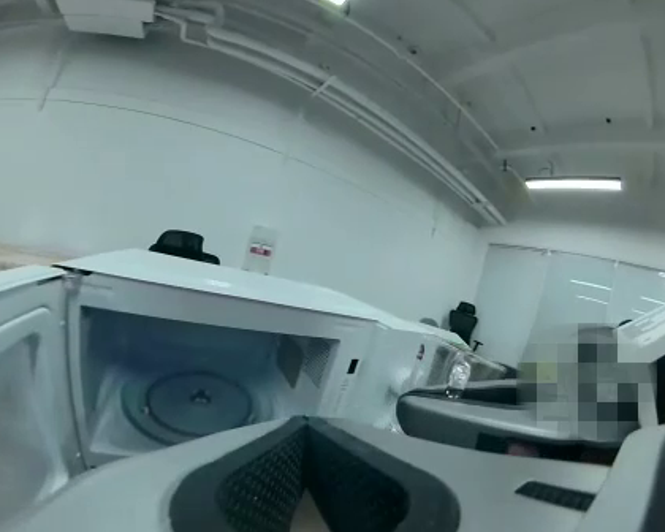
Operator: So how far is the spot at column 383, row 141 from the bare turntable @ column 192, row 396, in m?
Robot: 3.49
Operator: So how far is the spot at column 387, row 277 from the spot at column 391, row 307, in m?
Robot: 0.46
Operator: So how far is the spot at column 458, row 260 from the spot at column 144, row 206, in m?
Robot: 4.60
Operator: So how far is the spot at column 244, row 184 from the spot at column 293, row 298, in m?
Robot: 2.30
Operator: Where along the depth axis is the spot at column 383, row 141, counting from the camera, in m?
Robot: 3.10
Operator: How far does the bare turntable @ column 192, row 396 lie from the point of view of this shot, in m?
Robot: 0.31
Operator: Would the spot at column 293, row 298 be farther from the viewpoint than the spot at column 458, row 260?
Robot: no
